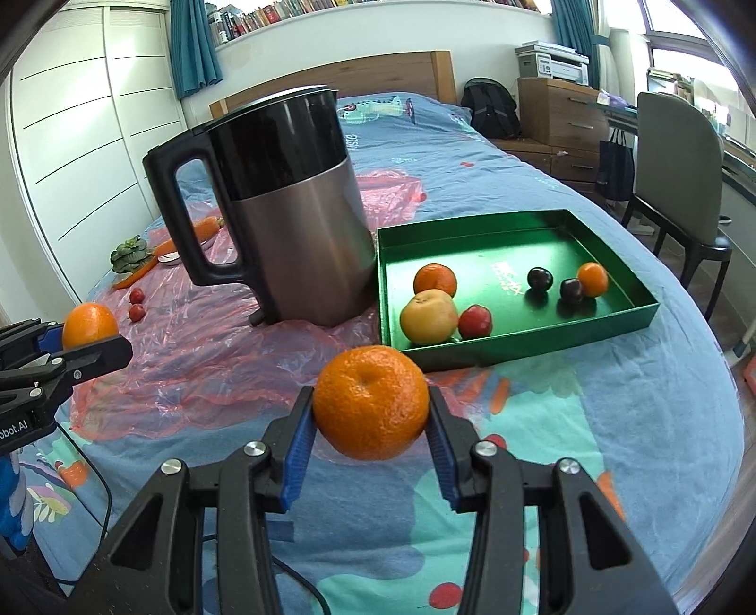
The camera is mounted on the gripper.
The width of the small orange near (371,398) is 4.2cm.
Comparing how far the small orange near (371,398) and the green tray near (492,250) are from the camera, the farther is the green tray.
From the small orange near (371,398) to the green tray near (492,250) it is 32.2cm.
